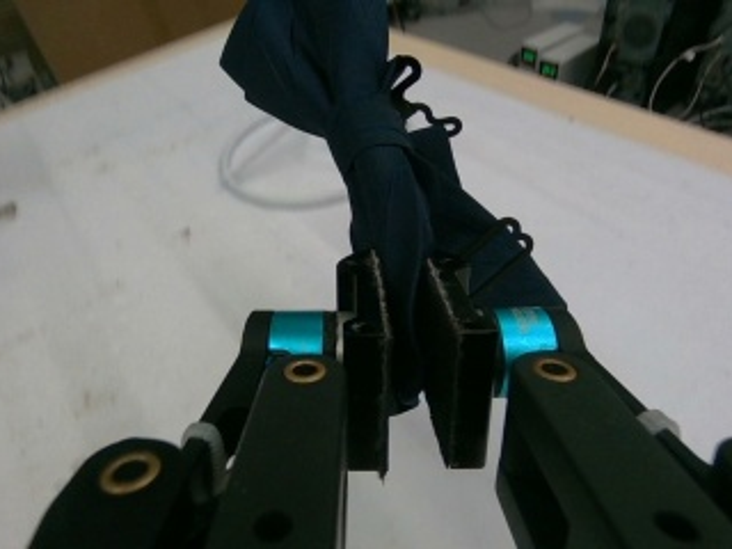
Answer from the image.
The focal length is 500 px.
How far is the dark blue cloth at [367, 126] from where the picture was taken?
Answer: 9.8 cm
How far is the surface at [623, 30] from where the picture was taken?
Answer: 130.9 cm
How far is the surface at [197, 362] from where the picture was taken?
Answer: 23.1 cm
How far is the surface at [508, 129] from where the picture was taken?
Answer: 33.9 cm
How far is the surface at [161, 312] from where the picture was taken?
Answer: 25.8 cm
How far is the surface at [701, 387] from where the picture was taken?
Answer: 19.4 cm
